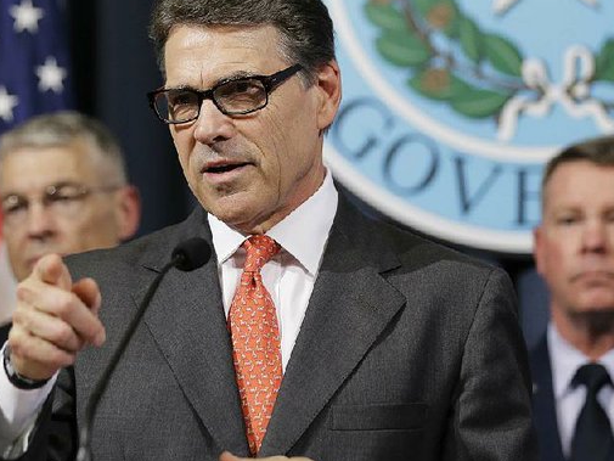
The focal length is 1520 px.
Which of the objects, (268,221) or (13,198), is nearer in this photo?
(268,221)

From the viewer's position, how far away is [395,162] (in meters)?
4.17

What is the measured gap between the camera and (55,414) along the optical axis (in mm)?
2327

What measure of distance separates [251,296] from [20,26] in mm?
2131

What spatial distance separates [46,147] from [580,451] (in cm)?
159

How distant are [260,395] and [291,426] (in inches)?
3.9

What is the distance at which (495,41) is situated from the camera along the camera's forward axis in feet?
13.8

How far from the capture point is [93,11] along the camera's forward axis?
176 inches

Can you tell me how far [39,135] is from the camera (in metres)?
4.06

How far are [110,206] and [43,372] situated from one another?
6.70ft

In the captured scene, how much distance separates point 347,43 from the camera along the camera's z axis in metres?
4.25

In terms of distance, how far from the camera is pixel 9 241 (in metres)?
4.03

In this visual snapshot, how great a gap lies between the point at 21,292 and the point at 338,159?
7.30ft

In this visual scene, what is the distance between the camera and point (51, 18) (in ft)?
14.0

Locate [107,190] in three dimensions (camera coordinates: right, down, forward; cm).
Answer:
(-53, -11, 408)

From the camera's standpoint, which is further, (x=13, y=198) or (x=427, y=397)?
(x=13, y=198)

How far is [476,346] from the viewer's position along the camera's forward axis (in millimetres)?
2337

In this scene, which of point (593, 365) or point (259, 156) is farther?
point (593, 365)

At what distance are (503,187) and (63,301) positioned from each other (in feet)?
7.66

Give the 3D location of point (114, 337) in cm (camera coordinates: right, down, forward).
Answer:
(-29, 16, 234)

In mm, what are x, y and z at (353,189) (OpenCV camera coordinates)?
(126, -113, 4155)
